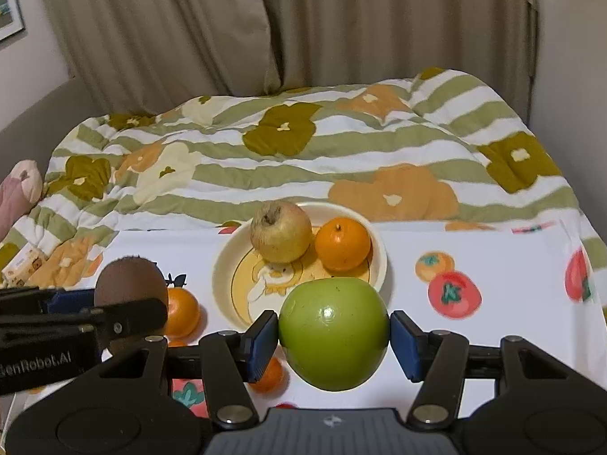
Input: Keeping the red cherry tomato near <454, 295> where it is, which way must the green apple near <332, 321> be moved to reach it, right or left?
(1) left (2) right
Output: (2) right
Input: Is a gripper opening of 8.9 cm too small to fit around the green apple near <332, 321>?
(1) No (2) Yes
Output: (1) No
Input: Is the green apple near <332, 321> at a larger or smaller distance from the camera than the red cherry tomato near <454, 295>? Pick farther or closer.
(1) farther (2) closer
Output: (2) closer
